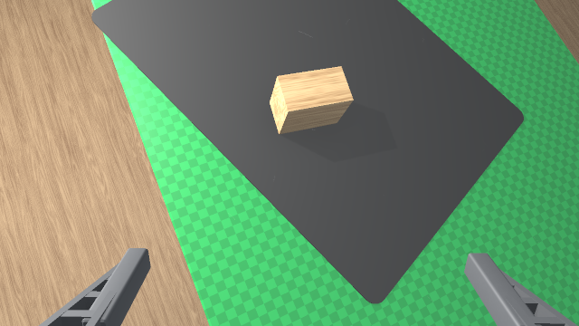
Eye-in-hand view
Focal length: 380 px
Question: I'd like to know the distance between point (277,93) and the block at pixel (309,99).
[A] 1.5 in
[B] 0.7 in
Answer: A

Question: Could you tell me how far apart point (568,151) and point (242,89) really are?
[A] 10.8 in
[B] 25.3 in
[C] 38.8 in
[D] 16.5 in
Answer: D

Question: Determine whether the block at pixel (309,99) is located at a distance greater than 20 in from the camera.
[A] No
[B] Yes
Answer: A

Question: How far is it from point (13,203) over to point (23,207)?
[A] 0.7 in
[B] 1.0 in
[C] 1.4 in
Answer: C

Question: Distance of point (568,151) from the lens?
[A] 12.1 in
[B] 19.4 in
Answer: B

Question: From the camera, how far is point (254,277)?
[A] 8.3 in
[B] 44.9 in
[C] 25.6 in
[D] 14.6 in
Answer: D

Question: Quick one: depth of point (13,203)?
[A] 75.2 in
[B] 47.2 in
Answer: B

Question: So how far away from us is point (23,207) in this picture?
[A] 47.3 in
[B] 102.3 in
Answer: A

